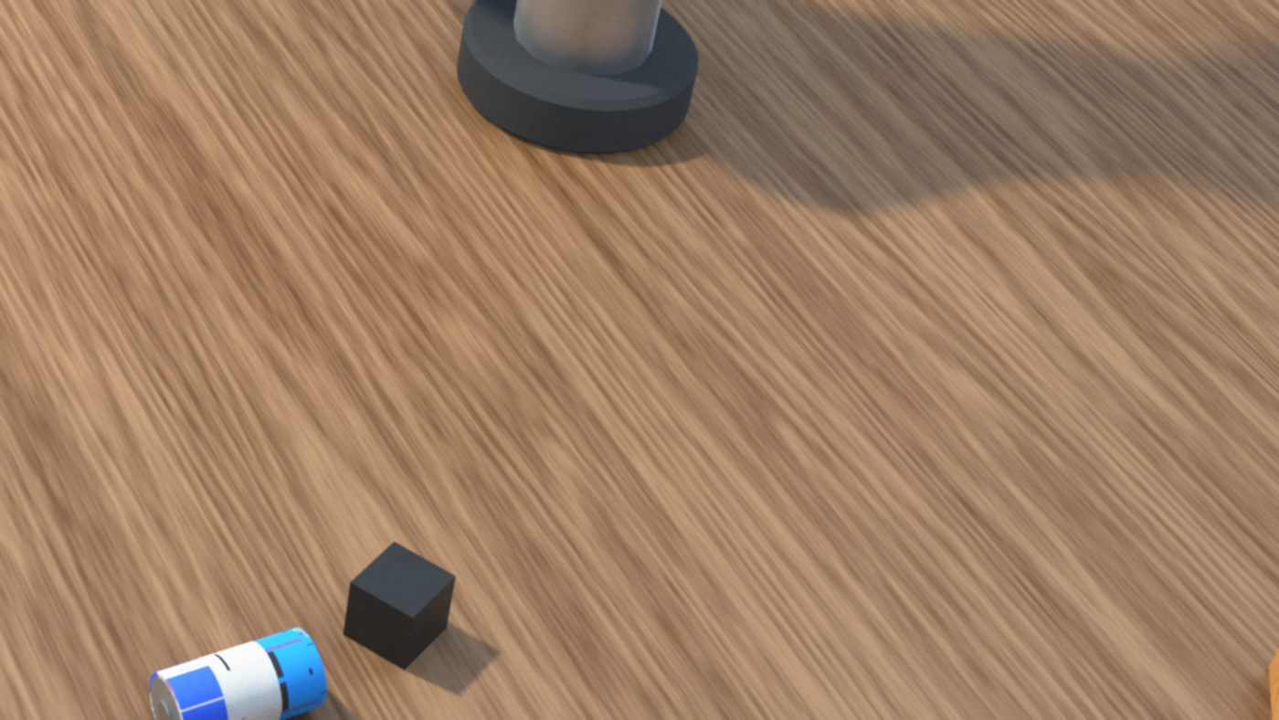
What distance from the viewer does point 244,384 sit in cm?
111.1

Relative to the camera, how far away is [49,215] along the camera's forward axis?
1.181 metres

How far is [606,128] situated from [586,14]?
0.202 feet

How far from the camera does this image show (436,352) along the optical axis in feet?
3.780

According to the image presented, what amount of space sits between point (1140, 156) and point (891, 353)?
272 millimetres

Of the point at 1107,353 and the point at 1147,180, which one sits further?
the point at 1147,180

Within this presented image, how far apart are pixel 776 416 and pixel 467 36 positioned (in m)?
0.299

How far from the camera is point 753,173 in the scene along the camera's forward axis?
1315 mm

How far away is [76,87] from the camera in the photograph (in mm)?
1267

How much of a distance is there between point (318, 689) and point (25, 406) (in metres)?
0.222

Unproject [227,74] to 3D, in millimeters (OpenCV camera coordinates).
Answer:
(-223, -154, 1300)

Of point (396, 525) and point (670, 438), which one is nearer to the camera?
point (396, 525)

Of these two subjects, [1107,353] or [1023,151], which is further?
[1023,151]

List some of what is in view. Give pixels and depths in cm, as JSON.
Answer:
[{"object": "cube", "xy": [398, 605], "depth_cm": 97.7}]

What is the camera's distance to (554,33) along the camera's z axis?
128.6 cm

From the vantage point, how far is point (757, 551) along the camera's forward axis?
1085 mm

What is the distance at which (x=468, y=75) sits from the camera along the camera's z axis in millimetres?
1310

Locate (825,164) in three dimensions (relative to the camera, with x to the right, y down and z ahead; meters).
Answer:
(0.103, -0.109, 1.334)
